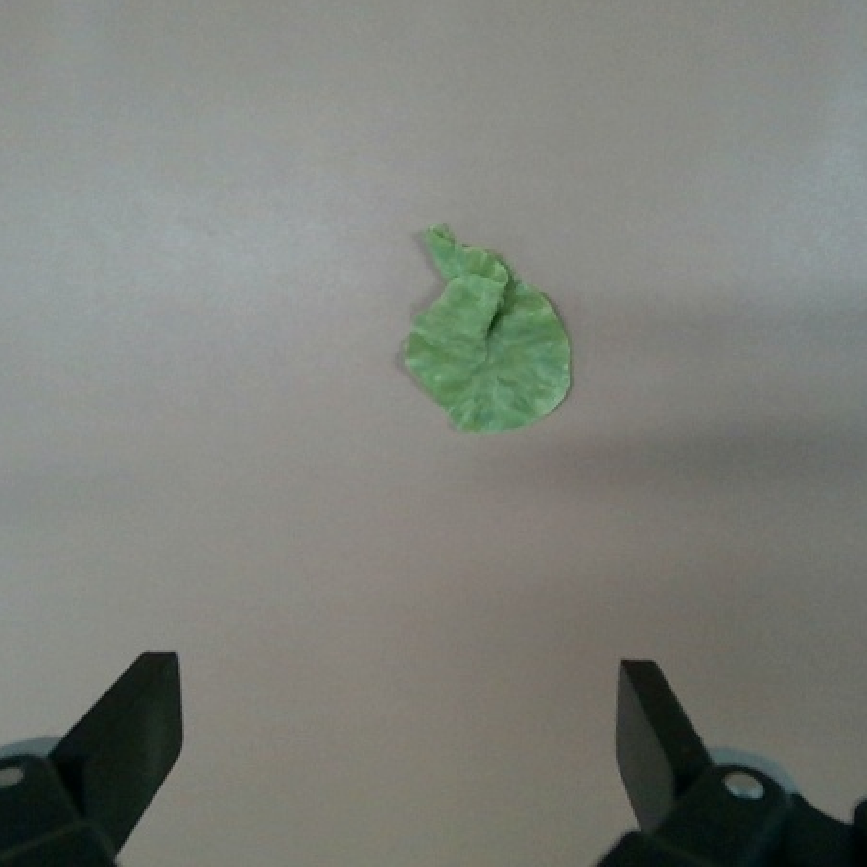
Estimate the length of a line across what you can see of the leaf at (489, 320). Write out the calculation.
Real span ≈ 9.9 cm
Edge pixels: (425, 386), (526, 284)
Apparent span = √((526 − 425)² + (386 − 284)²) = 144 px
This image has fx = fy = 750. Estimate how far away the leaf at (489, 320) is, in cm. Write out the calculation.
Depth = focal length × real span / apparent span = 750 × 9.9 / 144 = 51.6 cm
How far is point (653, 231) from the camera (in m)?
0.505
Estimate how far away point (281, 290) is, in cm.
51.7
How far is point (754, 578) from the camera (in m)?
0.544
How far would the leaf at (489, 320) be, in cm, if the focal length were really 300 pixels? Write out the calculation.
Depth = focal length × real span / apparent span = 300 × 9.9 / 144 = 20.6 cm
